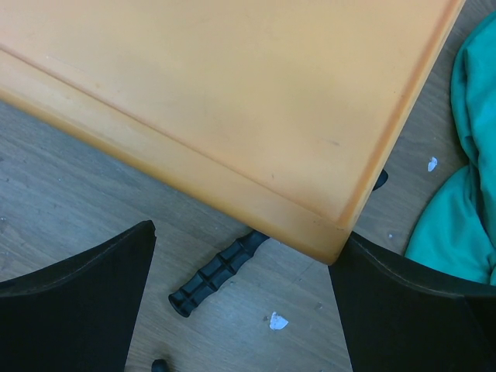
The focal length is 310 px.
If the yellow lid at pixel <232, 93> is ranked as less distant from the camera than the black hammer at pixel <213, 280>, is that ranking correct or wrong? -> Correct
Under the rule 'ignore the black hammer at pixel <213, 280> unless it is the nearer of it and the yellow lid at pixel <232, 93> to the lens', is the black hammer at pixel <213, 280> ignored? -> Yes
